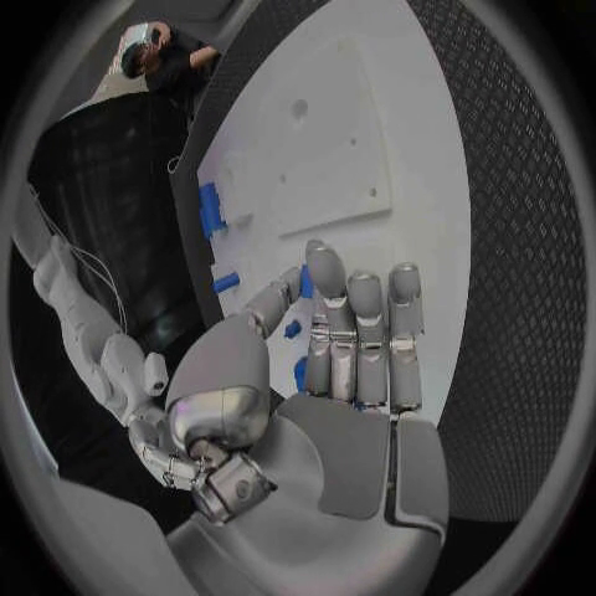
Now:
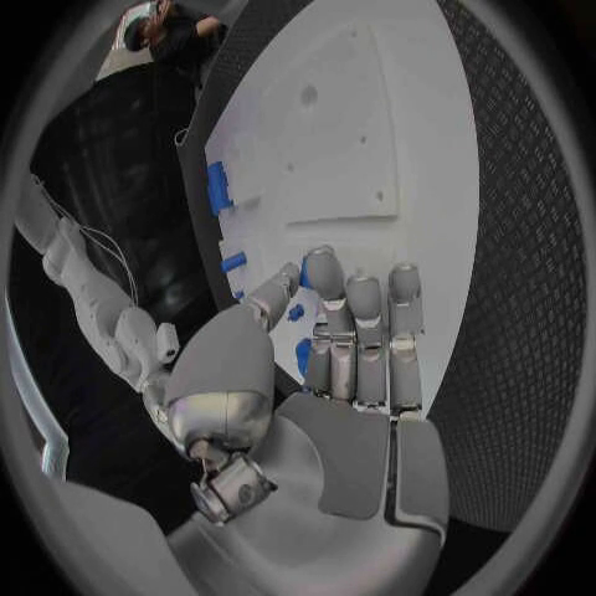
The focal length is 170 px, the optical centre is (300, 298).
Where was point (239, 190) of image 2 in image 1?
[231, 209]
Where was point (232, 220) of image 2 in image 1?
[224, 242]
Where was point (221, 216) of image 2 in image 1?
[213, 239]
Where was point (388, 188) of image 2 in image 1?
[380, 184]
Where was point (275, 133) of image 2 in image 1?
[266, 148]
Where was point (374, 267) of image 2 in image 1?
[372, 267]
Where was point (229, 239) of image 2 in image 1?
[221, 261]
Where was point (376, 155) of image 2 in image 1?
[367, 155]
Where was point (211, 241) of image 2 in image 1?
[203, 265]
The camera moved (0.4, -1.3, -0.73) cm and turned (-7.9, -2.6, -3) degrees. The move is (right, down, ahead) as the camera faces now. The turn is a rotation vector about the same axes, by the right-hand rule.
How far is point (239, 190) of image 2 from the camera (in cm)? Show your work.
Match in image 1: (231, 209)
Lens distortion: too large to triangulate
Depth ≈ 19.4 cm
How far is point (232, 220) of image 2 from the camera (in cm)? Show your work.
Match in image 1: (224, 242)
Lens distortion: too large to triangulate
Depth ≈ 26.5 cm
